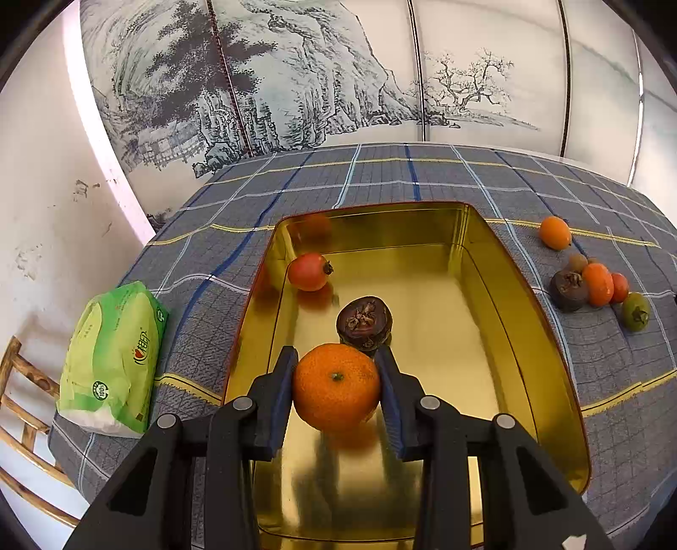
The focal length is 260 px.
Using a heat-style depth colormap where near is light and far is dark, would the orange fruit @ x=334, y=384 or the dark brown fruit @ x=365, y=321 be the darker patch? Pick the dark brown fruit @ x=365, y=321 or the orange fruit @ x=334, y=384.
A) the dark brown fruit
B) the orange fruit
A
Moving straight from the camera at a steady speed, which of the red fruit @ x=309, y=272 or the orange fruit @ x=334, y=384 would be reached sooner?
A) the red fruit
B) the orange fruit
B
